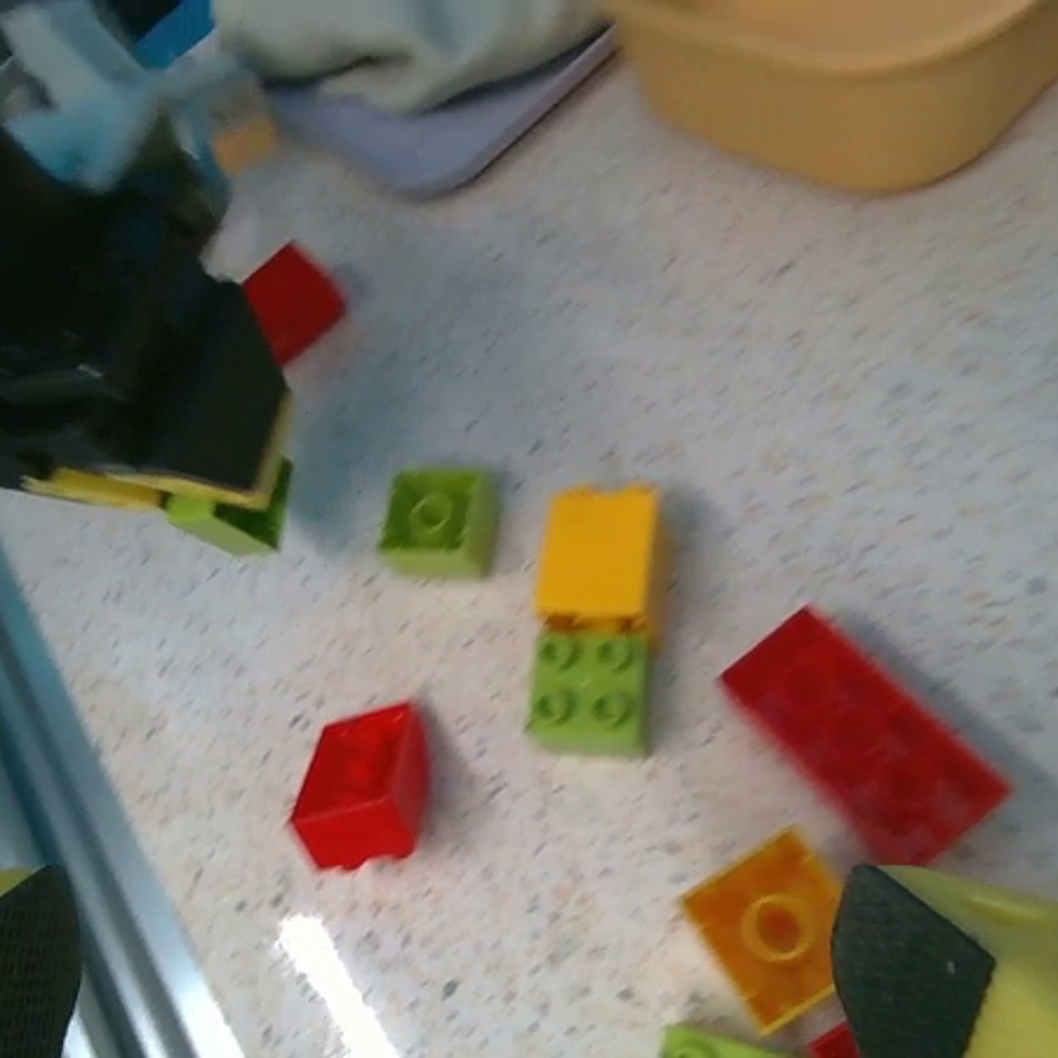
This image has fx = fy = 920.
If I put my fingers on the right side of the lime green lego located at (591, 675), from the camera's view, are they between the lime green lego located at (591, 675) and the orange brick located at (762, 915)?
yes
Counting sideways only, which of the lime green lego located at (591, 675) or the orange brick located at (762, 915) sits farther from the right side of the frame?
the lime green lego
